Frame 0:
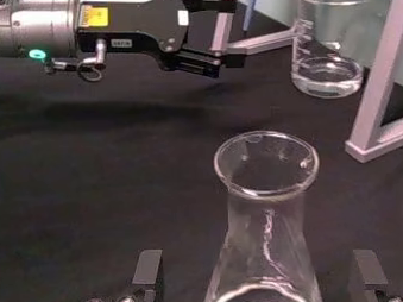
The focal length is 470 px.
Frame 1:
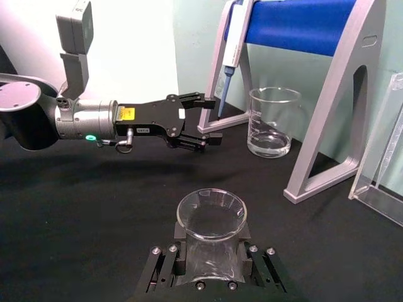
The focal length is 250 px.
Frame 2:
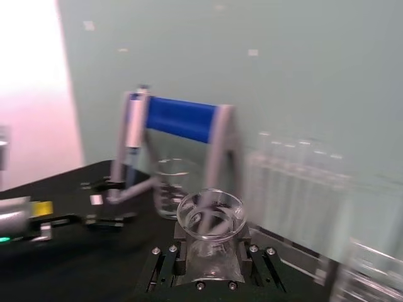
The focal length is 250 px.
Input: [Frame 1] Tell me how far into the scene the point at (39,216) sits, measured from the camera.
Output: 36.1 cm.
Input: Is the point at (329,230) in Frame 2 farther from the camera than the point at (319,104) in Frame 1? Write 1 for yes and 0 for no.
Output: 1
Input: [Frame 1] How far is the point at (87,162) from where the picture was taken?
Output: 48.7 cm.
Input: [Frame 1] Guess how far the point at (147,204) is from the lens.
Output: 37.6 cm.
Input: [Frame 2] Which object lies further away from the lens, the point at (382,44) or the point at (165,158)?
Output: The point at (165,158).
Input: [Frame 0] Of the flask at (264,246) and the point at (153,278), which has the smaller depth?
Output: The point at (153,278).
